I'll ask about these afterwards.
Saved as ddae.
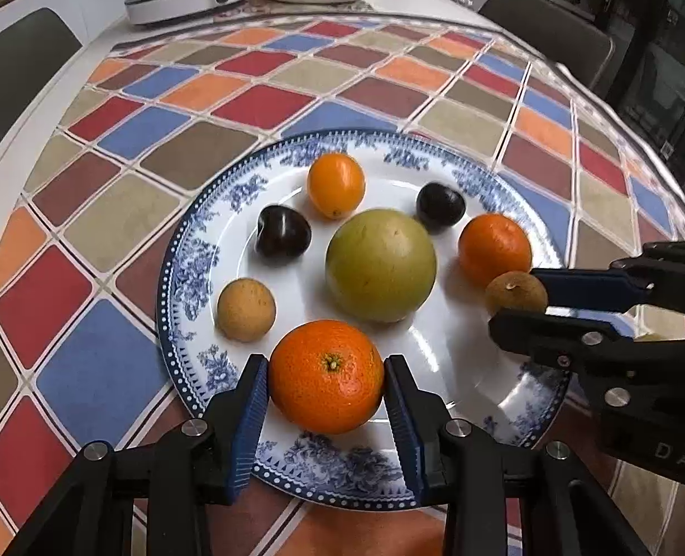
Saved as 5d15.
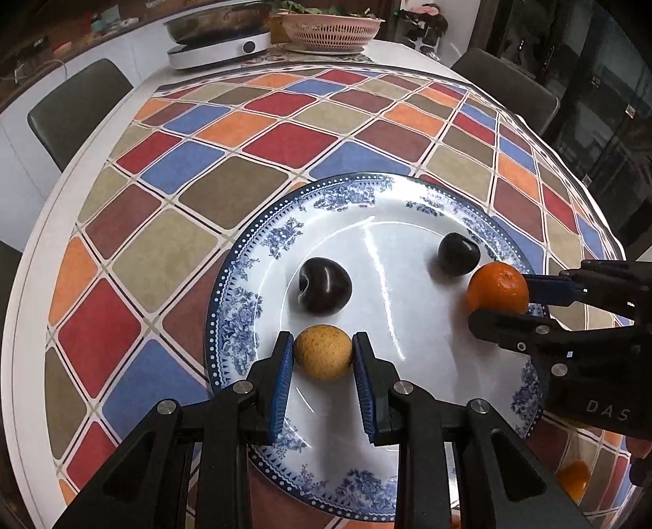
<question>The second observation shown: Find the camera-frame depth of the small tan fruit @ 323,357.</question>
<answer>About 4.0 inches.</answer>
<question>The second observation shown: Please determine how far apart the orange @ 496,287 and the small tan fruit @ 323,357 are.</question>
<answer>About 3.9 inches.</answer>
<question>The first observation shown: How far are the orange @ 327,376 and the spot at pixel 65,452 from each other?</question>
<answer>About 5.5 inches.</answer>
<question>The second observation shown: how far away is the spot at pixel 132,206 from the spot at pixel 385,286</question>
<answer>About 8.4 inches.</answer>
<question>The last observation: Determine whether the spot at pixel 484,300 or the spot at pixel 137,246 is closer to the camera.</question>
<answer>The spot at pixel 484,300.</answer>
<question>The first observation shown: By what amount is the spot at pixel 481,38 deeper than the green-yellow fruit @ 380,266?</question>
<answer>About 12.5 inches.</answer>
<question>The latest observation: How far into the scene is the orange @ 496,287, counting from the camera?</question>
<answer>About 4.7 inches.</answer>
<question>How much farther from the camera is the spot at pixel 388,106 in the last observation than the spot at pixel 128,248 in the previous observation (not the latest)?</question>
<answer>4.5 inches.</answer>
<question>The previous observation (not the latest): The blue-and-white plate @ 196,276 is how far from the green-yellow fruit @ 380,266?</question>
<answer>About 3.5 inches.</answer>
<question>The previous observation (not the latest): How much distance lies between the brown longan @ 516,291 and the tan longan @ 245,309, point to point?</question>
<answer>About 4.4 inches.</answer>
